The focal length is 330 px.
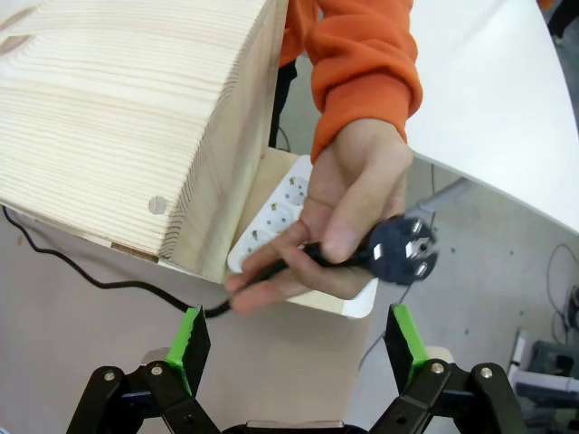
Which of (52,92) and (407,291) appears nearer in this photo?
(52,92)

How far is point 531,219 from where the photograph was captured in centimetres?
160.1

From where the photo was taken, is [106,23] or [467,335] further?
[467,335]

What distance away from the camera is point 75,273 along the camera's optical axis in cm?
41.5

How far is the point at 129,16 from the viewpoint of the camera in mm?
147

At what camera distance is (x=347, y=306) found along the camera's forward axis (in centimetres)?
41.3

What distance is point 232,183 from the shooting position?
0.259 m

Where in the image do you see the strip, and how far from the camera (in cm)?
[271,212], 40.0 cm

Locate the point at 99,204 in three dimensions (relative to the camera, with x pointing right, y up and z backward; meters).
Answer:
(-0.083, 0.008, -0.124)

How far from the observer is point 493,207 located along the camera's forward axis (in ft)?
5.158

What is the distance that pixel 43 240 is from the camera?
1.369 ft

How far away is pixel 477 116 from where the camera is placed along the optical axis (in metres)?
0.606

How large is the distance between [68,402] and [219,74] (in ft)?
1.705

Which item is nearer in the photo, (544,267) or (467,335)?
(467,335)

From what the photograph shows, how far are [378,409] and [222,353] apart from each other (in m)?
1.169

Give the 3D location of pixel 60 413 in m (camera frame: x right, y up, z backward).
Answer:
(-0.369, -0.300, -0.359)

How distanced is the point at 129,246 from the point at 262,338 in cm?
34.7

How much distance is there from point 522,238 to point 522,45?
1.210 metres
